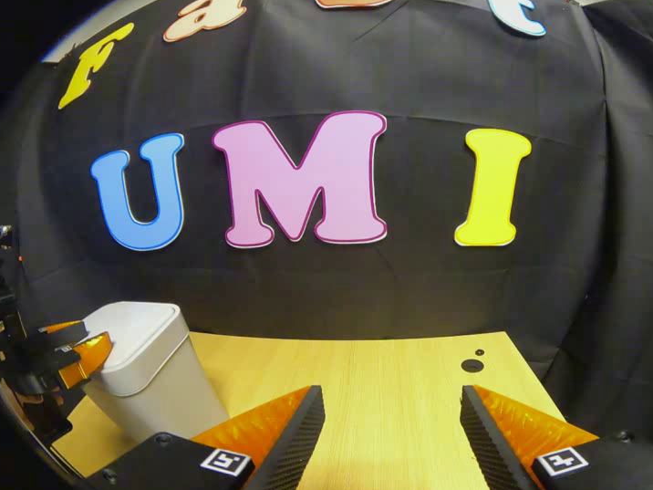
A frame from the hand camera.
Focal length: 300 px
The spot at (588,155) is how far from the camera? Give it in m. About 0.474m.
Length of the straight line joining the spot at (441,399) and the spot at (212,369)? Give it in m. Around 0.561m, point to point.
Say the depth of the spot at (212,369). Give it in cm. That's 64.3cm.
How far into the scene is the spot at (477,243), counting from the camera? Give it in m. Estimated at 0.589m.
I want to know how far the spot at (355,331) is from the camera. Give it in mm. 713mm.
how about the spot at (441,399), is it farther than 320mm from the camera yes
